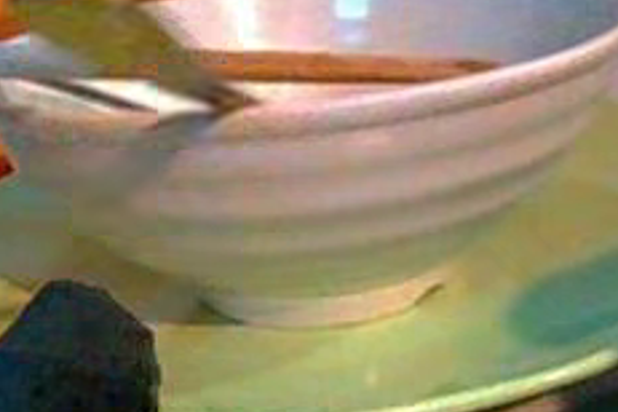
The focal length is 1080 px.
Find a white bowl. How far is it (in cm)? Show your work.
Pixel: (322, 204)
Endpoints: (26, 181), (585, 125)
Size in the image = √((585 - 26)² + (181 - 125)²) = 562 px
True size ≈ 11.7 cm
Distance from the camera = focal length · true size / size in the image = 1080 · 11.7 / 562 = 22.5 cm
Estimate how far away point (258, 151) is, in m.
0.192
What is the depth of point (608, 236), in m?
0.283
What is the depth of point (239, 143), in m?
0.191
